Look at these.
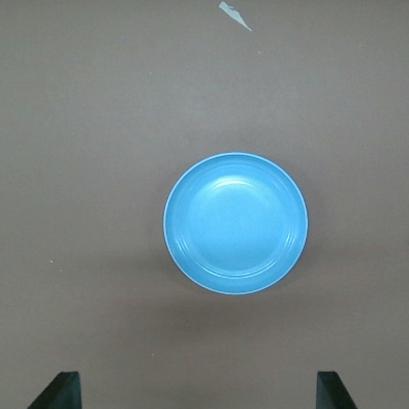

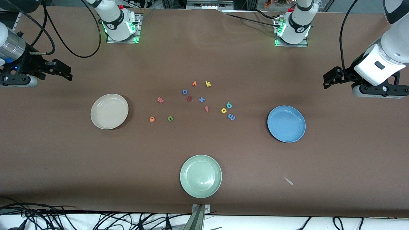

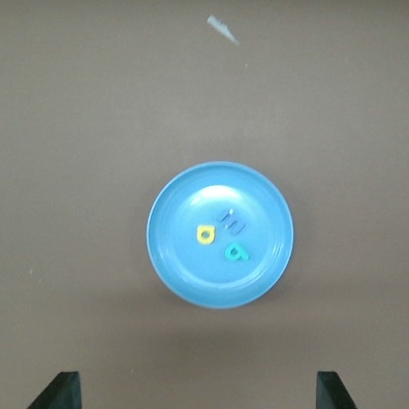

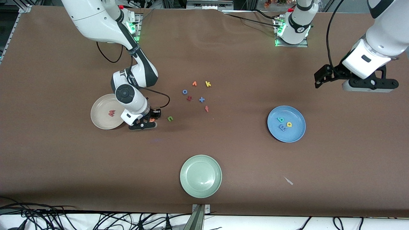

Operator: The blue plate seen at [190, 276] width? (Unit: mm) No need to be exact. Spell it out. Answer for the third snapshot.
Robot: One hundred ninety-eight millimetres.
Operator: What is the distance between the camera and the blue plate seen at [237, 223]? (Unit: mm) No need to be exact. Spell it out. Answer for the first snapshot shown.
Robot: Five hundred sixty-four millimetres.
